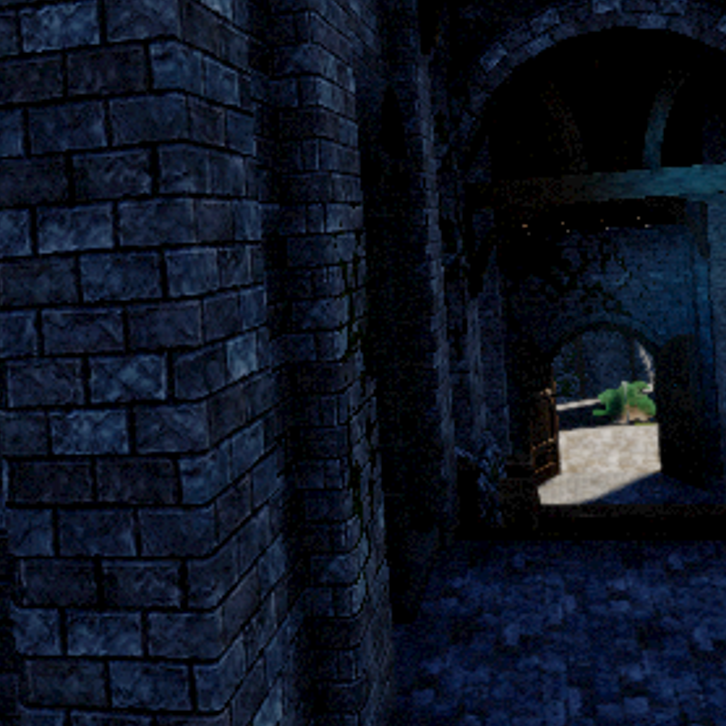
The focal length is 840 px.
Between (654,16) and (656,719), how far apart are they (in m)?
8.41

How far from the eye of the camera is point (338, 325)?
496 centimetres

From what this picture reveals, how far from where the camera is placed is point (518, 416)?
69.8 feet

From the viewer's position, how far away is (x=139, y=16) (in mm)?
2865

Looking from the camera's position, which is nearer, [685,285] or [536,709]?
[536,709]

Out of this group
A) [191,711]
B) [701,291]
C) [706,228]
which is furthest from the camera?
[701,291]

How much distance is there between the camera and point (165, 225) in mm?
2981

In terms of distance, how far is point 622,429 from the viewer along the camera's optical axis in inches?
999

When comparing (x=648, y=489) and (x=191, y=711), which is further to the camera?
(x=648, y=489)

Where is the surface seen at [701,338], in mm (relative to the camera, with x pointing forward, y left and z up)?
(19505, -8001, 702)

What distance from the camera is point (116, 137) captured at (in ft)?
9.73

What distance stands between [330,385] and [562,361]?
3964 centimetres

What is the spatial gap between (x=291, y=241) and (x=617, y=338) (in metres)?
42.9

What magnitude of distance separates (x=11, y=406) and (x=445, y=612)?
537 cm

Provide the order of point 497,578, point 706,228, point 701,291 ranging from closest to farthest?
point 497,578, point 706,228, point 701,291

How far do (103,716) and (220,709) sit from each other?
46 centimetres

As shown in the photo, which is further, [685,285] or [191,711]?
[685,285]

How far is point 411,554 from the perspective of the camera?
758cm

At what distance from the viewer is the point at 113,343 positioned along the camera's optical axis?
3104 millimetres

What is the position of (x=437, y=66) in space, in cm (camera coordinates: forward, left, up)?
(1094, -104, 411)

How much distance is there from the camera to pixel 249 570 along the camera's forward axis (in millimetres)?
3541

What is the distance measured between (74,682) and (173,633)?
452 mm

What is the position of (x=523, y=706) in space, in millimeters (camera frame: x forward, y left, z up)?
(6289, -1149, -2333)
